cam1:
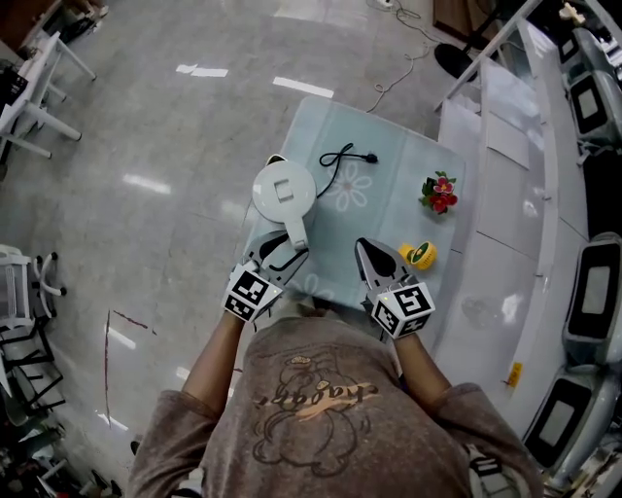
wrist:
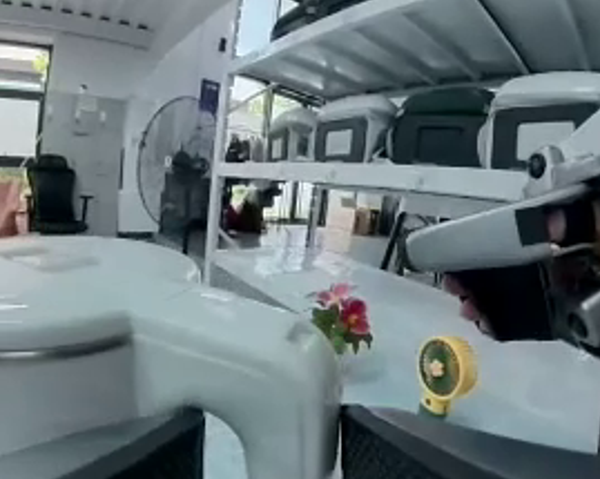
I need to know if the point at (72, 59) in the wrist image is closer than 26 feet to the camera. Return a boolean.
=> True
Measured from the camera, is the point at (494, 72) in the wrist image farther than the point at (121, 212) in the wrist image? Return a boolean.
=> False
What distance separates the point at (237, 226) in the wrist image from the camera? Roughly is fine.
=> It's roughly 17 feet from the lens.
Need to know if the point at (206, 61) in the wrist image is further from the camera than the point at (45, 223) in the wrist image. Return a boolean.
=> True
